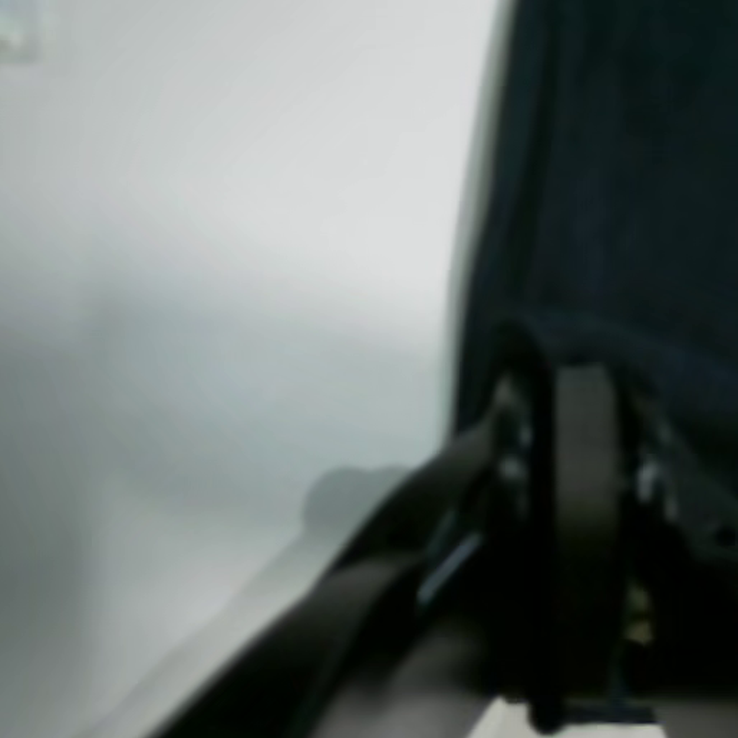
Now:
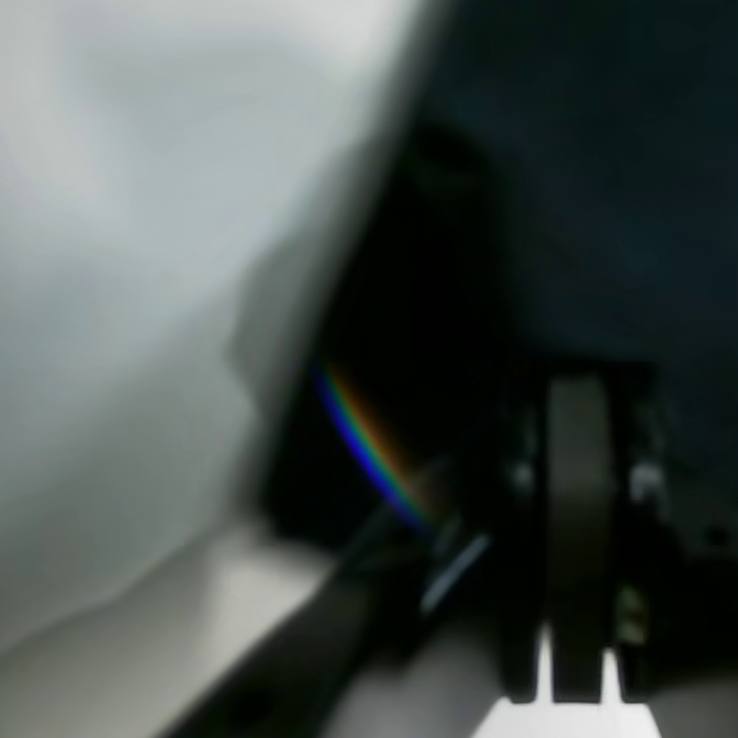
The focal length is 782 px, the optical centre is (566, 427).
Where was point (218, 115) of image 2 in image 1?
[405, 126]
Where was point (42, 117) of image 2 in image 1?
[297, 145]
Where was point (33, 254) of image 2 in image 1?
[306, 233]
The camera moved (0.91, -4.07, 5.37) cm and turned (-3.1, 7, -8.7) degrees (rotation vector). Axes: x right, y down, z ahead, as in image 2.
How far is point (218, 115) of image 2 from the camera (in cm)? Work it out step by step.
Same point in image 1: (405, 126)
Lens distortion: small
Without the rotation = (405, 126) rotated by (3.1, -7, 8.7) degrees = (352, 37)
Disparity in x = 352 - 218 = 134 px
Pixels from centre = 352 - 566 = -214 px
Depth = (focal length * move right - pixels from centre * move ahead) / disparity = (782 * 0.91 - (-214) * 5.37) / 134 = (711.62 - (-1149.18)) / 134 = 1860.8 / 134 = 13.9 cm
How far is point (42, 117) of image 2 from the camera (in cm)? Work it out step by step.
Same point in image 1: (297, 145)
Lens distortion: small
Without the rotation = (297, 145) rotated by (3.1, -7, 8.7) degrees = (231, 33)
Disparity in x = 231 - 42 = 189 px
Pixels from centre = 231 - 566 = -335 px
Depth = (focal length * move right - pixels from centre * move ahead) / disparity = (782 * 0.91 - (-335) * 5.37) / 189 = (711.62 - (-1798.95)) / 189 = 2510.57 / 189 = 13.3 cm
